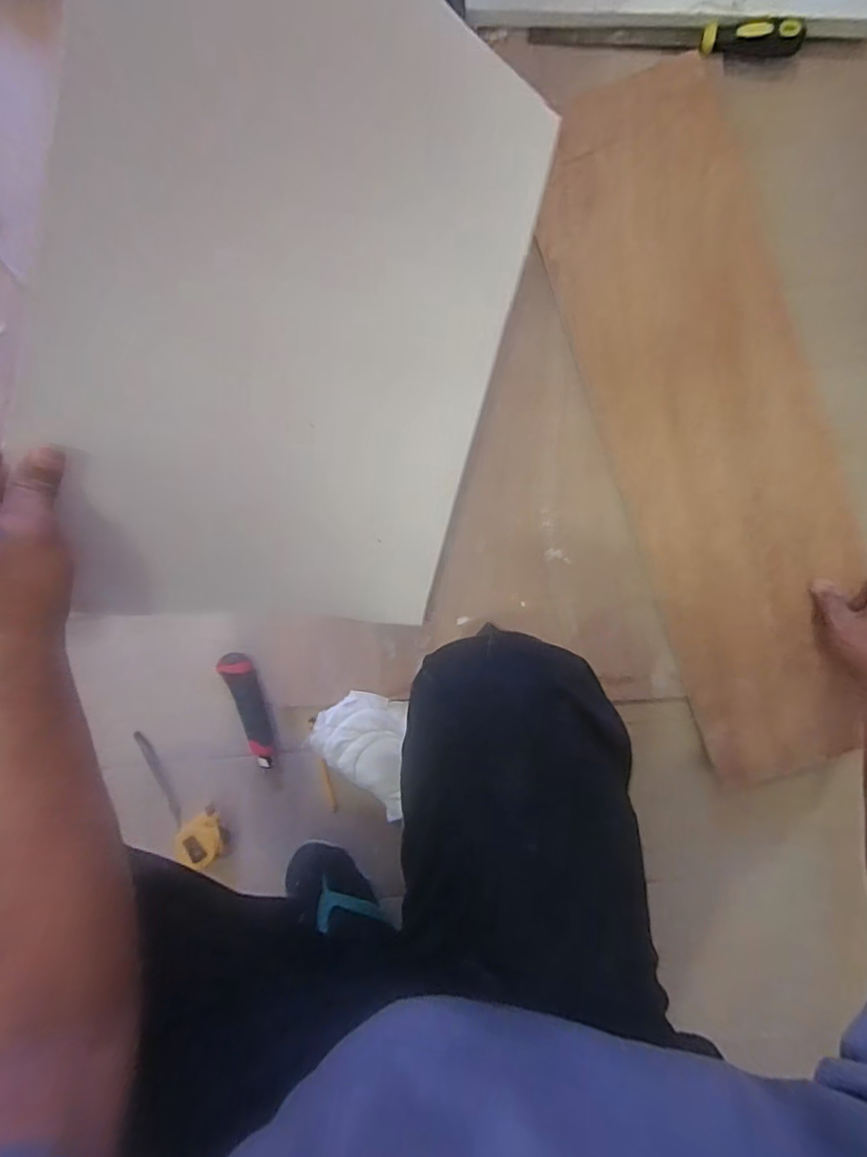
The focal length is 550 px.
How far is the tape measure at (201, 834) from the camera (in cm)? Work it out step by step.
Opposite edges: (207, 806), (207, 869)
Actual size ≈ 7.9 cm
Apparent size = 869 − 806 = 63 px
Distance from the camera = focal length × actual size / apparent size = 550 × 7.9 / 63 = 69.0 cm
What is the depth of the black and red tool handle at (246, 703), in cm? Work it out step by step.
Opposite edges: (226, 653), (273, 766)
Actual size ≈ 15.6 cm
Apparent size = √((273 − 226)² + (766 − 653)²) = 122 px
Distance from the camera = focal length × actual size / apparent size = 550 × 15.6 / 122 = 70.3 cm
